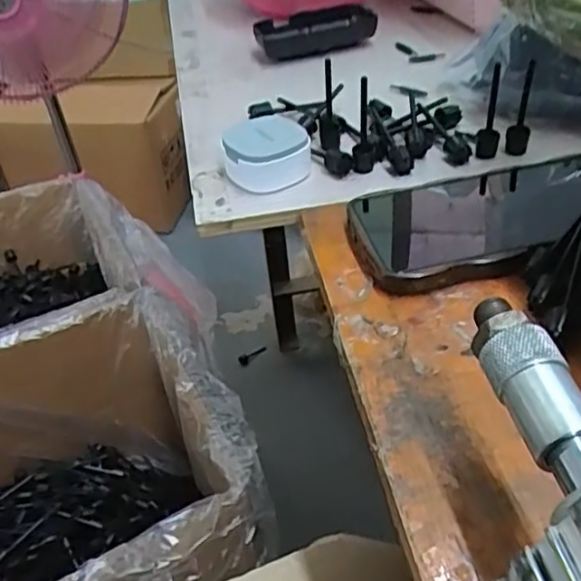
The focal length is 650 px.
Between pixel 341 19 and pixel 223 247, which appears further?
pixel 223 247

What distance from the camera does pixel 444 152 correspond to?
43.5 centimetres

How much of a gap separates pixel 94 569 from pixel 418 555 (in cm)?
36.0

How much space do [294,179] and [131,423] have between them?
510 mm

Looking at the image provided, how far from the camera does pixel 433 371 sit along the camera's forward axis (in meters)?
0.29

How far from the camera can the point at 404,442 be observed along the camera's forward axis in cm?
26.8

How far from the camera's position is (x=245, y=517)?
553mm

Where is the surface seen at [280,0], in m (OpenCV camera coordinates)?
(-0.009, -0.272, 0.604)

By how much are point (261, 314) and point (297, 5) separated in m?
0.80

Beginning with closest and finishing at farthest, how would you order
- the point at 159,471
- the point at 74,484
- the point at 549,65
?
1. the point at 549,65
2. the point at 74,484
3. the point at 159,471

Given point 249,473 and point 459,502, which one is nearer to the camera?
point 459,502

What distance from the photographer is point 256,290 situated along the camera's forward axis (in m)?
1.42

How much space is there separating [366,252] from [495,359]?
150mm

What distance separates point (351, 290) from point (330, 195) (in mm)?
106

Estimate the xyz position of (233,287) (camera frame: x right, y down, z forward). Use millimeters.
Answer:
(-123, -7, 1399)

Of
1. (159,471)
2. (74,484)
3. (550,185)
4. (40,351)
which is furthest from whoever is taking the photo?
(159,471)

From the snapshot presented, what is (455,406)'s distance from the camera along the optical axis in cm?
27.9

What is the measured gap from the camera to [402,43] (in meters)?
0.57

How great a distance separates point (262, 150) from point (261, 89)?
169 millimetres

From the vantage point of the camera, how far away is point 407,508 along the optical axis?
0.815 feet

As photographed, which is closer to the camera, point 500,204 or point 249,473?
point 500,204

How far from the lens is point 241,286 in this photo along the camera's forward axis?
140.2cm

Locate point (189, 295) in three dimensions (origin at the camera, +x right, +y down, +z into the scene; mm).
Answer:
(-150, 7, 969)
